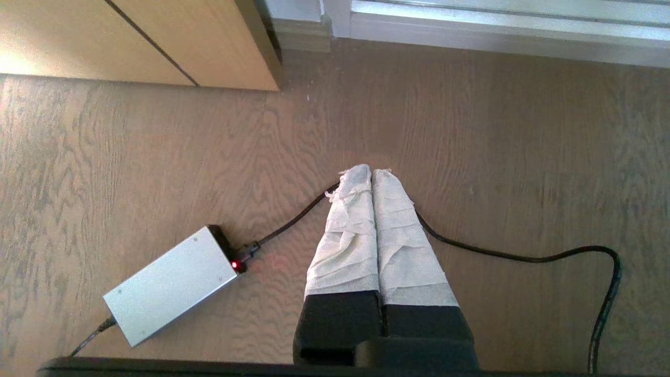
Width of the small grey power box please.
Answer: 10.0 centimetres
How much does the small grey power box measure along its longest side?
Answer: 22.0 centimetres
